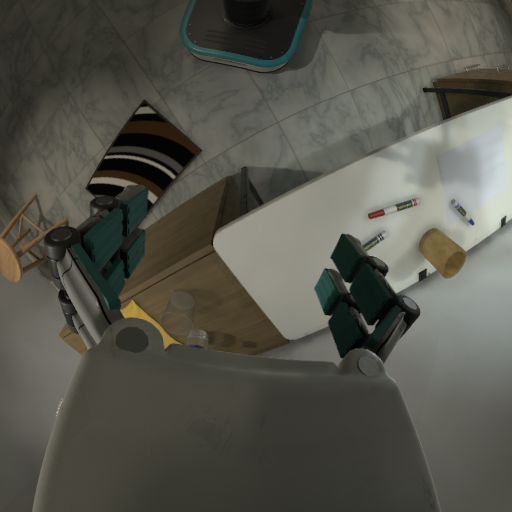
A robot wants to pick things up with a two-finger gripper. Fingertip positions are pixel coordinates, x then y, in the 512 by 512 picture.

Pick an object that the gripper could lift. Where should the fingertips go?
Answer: [[385, 197], [400, 215]]

